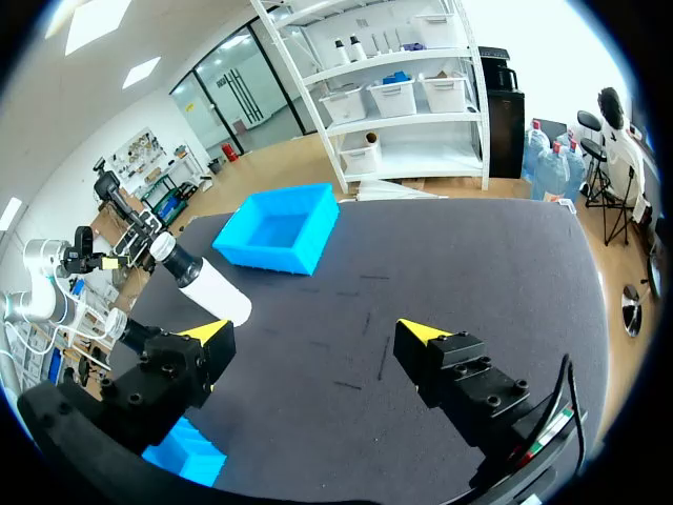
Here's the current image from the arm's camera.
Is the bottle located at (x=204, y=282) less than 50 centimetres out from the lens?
Yes.
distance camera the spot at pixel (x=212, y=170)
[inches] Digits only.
153.1
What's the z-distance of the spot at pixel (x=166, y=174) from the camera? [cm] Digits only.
339.6
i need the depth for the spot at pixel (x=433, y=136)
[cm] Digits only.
145.2
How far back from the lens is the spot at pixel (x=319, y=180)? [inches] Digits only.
86.0
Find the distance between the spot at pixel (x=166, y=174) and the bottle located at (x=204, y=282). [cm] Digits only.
451.7
